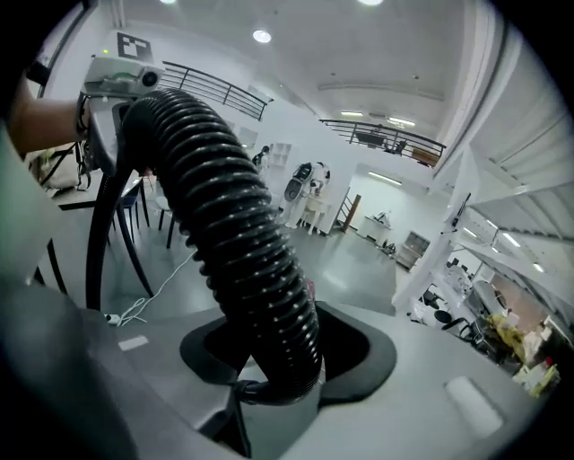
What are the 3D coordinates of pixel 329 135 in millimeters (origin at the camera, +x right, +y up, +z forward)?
(1040, 2408, 2825)

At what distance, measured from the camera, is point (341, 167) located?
281.4cm

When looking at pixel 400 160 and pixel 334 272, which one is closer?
pixel 334 272

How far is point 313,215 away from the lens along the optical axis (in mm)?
3145

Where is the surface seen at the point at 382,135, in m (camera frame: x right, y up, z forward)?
(3.120, 3.217, 3.323)

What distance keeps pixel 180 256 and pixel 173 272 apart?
245 mm

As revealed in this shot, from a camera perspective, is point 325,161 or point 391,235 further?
point 391,235

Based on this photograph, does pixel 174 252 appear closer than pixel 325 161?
Yes

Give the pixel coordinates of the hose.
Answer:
(233,225)

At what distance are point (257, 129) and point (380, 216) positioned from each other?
5694mm

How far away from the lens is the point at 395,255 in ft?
12.648

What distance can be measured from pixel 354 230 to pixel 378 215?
1.108m

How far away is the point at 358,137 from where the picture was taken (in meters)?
3.886

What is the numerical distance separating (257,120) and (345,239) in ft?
17.506

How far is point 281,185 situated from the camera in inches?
145.14

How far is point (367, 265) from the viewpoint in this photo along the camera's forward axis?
8.070ft

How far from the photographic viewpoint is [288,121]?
350.7 centimetres

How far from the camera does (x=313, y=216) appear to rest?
315.4cm
